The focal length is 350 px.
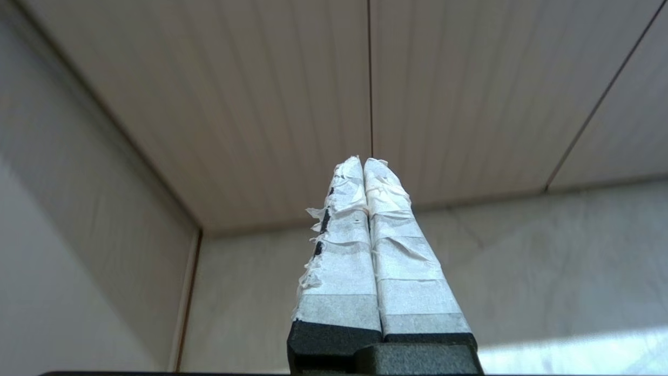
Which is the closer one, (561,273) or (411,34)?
(411,34)

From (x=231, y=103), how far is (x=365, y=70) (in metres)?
0.216

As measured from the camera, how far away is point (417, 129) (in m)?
0.651

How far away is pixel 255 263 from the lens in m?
0.864

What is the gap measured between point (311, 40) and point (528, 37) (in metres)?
0.321

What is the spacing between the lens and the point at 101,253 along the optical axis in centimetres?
55.6

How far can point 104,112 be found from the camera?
0.580 m

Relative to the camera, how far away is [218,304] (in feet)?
2.660

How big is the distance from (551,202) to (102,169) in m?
0.993

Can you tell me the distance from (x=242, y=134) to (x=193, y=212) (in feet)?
0.948

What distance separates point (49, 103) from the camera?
48.6 centimetres

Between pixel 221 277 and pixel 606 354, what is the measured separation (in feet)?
2.735

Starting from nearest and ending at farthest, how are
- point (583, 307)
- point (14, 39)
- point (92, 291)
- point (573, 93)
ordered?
point (14, 39)
point (92, 291)
point (573, 93)
point (583, 307)

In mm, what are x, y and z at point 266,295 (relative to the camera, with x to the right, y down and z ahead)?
(-158, 250, 814)

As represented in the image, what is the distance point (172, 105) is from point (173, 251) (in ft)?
1.258

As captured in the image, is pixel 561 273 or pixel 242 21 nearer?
pixel 242 21

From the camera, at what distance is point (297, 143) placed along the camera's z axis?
648 mm

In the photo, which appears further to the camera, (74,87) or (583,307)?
(583,307)

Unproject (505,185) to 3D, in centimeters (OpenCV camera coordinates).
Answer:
(40.6, -0.6, 83.0)

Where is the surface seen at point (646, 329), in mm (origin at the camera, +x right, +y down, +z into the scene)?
(625, 284, 691)

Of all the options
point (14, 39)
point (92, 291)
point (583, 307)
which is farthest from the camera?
point (583, 307)

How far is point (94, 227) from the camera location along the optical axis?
54.6 centimetres

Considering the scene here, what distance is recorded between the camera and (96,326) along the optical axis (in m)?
0.525
